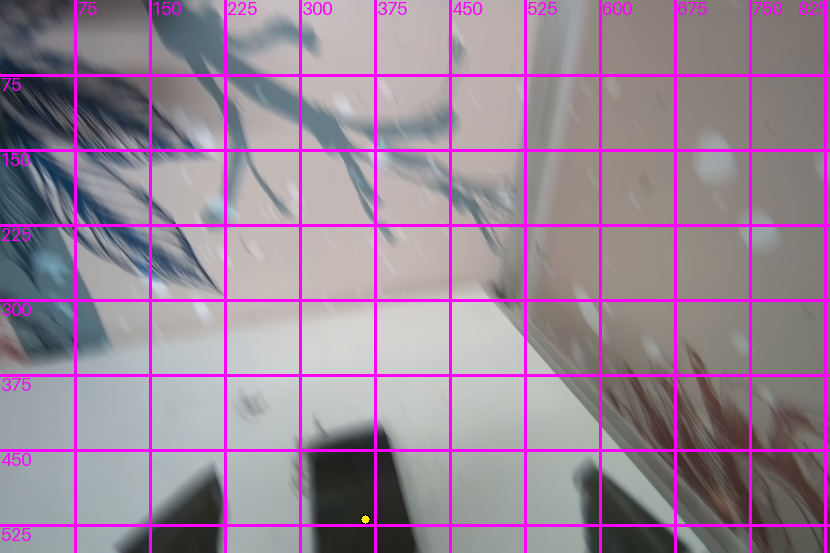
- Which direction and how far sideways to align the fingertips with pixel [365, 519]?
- Left: 30 mm.
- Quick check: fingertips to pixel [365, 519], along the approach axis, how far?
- Approximately 109 mm.
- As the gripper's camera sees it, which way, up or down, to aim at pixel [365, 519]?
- Down.
